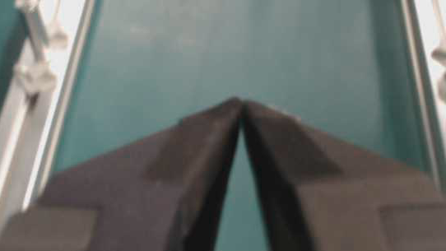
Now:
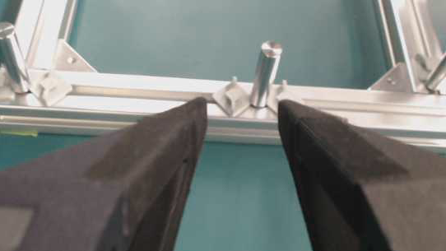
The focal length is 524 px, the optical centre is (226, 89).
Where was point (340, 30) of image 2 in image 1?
hidden
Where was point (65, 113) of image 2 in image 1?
out of view
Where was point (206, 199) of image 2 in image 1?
out of view
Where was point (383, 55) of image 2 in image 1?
hidden
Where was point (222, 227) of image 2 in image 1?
out of view
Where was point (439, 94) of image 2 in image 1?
out of view
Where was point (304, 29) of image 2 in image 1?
hidden
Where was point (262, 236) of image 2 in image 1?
out of view
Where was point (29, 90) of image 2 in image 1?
out of view
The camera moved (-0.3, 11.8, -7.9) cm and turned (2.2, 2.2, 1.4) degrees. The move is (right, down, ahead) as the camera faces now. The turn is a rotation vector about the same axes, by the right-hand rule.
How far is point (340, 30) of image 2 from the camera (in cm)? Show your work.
Match in image 1: hidden, so can't triangulate
Depth by eye ~ 41.5 cm
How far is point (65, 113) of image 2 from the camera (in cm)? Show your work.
Match in image 1: out of view, so can't triangulate
Depth by eye ~ 31.7 cm
